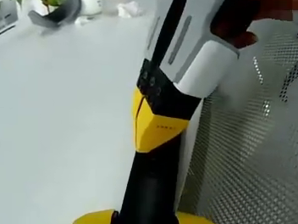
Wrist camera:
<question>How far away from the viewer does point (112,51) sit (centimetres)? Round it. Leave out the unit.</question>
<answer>31</answer>
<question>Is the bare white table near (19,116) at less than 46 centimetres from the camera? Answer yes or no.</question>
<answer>yes</answer>
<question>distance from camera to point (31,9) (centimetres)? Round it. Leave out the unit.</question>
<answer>51</answer>
